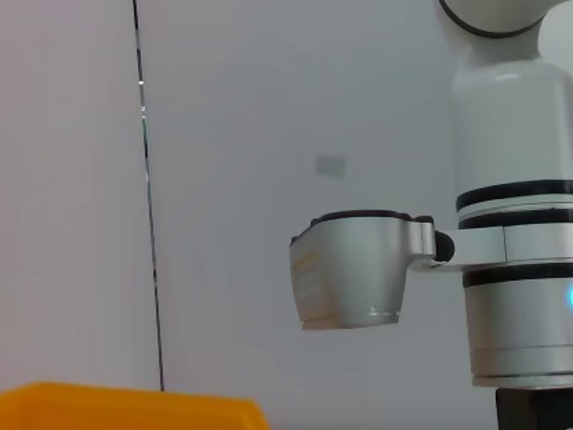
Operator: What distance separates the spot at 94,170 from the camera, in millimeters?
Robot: The depth is 796 mm.
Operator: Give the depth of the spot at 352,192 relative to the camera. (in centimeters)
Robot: The depth is 80.5 cm.
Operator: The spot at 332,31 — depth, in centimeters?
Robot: It's roughly 81.0 cm from the lens.
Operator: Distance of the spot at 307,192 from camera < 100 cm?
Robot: yes
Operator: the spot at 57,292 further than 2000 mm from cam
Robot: no
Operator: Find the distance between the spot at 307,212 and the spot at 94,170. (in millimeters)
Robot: That's roughly 203 mm.
